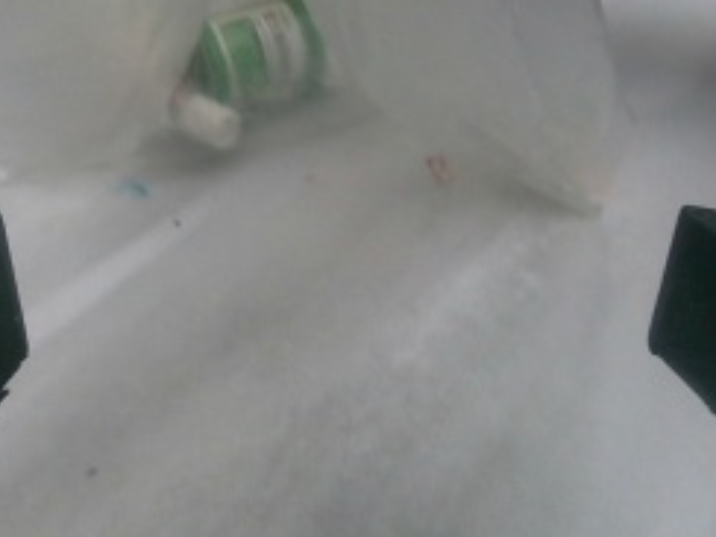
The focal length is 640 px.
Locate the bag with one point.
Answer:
(48, 51)

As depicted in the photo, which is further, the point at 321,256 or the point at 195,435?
the point at 321,256

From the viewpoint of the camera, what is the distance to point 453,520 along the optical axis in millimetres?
148

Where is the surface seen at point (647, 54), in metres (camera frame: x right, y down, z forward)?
(0.125, -0.093, 0.287)

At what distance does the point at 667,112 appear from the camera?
25.9 cm

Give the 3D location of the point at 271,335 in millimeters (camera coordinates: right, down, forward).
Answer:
(-24, 19, 176)

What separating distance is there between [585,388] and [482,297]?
37mm

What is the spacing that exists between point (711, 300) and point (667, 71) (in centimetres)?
23.2

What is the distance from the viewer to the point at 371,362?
0.173m

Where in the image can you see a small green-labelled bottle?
(262,57)

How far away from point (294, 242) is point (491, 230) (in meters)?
0.064

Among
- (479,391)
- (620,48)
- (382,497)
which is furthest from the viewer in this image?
(620,48)

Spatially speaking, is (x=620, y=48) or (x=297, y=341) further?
(x=620, y=48)

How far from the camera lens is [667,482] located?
0.159m

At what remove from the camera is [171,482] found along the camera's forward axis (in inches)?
5.78

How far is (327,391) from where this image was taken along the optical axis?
0.166 metres

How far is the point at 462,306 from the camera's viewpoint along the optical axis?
189mm

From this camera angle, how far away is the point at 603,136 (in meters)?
0.240

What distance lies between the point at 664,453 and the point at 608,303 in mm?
46
